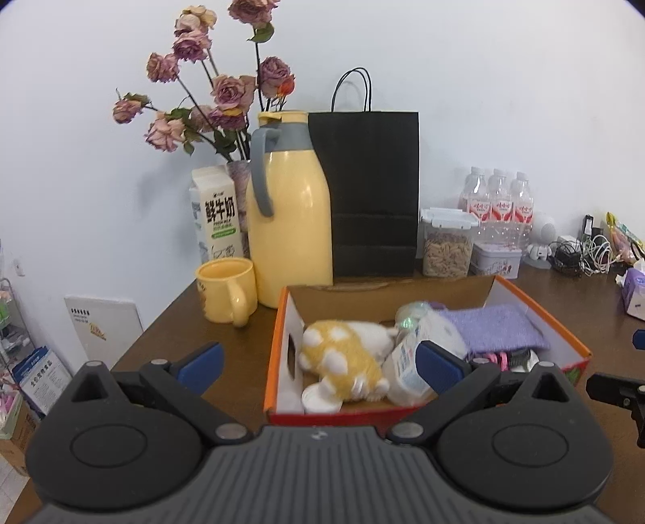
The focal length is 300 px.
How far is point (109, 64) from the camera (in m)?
0.559
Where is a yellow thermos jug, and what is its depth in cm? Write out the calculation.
Position in the image: (286, 218)
Endpoints: (246, 211), (330, 207)
Span in pixels = √((330 − 246)² + (211 − 207)²) = 84 px
Actual span ≈ 13.3 cm
Depth = focal length × actual span ÷ span in pixels = 300 × 13.3 ÷ 84 = 47.5 cm
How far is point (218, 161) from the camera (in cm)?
65.6
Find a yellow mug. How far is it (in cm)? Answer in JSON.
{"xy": [228, 290], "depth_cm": 41.2}
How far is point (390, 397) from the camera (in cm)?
26.5
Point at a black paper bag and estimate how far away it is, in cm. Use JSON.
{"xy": [371, 194], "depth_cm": 55.1}
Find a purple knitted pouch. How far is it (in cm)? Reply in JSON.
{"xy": [496, 331], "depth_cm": 29.8}
